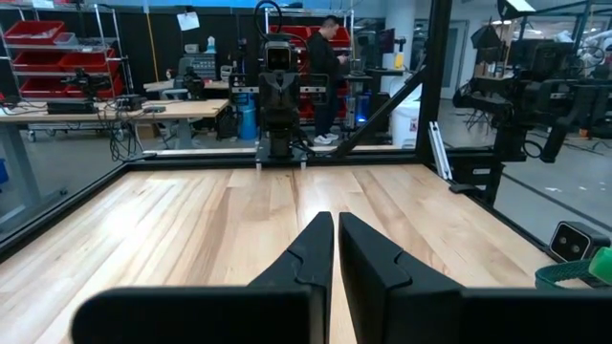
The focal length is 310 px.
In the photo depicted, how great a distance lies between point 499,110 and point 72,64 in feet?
17.179

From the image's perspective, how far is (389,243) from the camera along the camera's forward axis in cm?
7.9

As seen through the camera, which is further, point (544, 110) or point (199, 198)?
point (544, 110)

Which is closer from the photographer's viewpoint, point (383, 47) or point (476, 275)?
point (476, 275)

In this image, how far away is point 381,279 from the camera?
62mm

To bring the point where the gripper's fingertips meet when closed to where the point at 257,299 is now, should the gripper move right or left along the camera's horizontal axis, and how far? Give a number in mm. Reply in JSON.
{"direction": "left", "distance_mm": 16}

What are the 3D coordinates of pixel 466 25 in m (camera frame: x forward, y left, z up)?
(4.967, -2.554, 2.425)

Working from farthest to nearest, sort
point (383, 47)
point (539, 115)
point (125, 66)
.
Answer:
point (125, 66) → point (383, 47) → point (539, 115)

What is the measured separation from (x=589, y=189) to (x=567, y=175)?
39.0cm

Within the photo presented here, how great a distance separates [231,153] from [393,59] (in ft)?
12.289

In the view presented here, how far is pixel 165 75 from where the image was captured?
4.682 meters

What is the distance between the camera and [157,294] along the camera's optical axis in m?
0.035

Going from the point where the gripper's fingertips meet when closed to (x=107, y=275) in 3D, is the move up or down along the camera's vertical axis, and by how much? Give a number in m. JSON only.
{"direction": "down", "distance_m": 0.104}

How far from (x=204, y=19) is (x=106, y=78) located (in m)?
2.510

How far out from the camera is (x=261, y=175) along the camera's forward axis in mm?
707

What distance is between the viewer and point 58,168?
3.270 meters

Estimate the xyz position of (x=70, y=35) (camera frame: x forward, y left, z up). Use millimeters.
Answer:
(4182, 3255, 1902)

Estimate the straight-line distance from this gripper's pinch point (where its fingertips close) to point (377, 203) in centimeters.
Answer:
47.8

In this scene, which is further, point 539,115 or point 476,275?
point 539,115

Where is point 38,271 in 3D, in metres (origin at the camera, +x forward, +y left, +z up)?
(0.379, 0.334, -0.120)

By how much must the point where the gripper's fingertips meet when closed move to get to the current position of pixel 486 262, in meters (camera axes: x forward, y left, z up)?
(0.293, -0.223, -0.096)

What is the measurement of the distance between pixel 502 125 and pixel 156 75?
4.967m

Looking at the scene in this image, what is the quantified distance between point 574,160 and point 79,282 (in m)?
4.799

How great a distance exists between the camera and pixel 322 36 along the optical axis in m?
4.259

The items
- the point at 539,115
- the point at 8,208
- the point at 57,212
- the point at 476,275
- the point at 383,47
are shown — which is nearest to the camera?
the point at 476,275

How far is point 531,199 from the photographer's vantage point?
2.614m

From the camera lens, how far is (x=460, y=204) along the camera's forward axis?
56.5 cm
